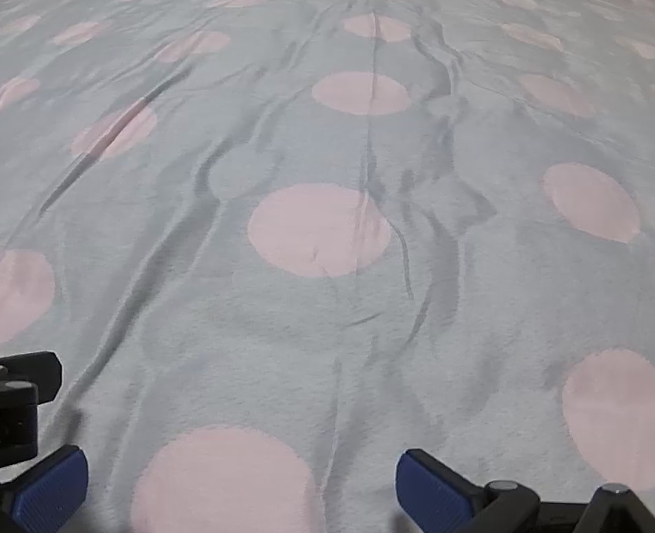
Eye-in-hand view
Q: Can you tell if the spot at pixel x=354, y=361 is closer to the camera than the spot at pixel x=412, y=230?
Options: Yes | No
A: Yes
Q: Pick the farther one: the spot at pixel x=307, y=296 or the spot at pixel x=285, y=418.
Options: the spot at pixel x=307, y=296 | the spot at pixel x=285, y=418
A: the spot at pixel x=307, y=296
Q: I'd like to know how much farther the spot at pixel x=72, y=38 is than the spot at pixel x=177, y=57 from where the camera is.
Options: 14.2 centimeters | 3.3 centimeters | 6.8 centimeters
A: 6.8 centimeters
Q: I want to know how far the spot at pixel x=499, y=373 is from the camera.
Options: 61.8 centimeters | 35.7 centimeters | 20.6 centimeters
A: 20.6 centimeters
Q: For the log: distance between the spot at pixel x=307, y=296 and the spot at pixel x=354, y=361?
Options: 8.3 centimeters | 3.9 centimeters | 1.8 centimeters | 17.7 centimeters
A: 3.9 centimeters
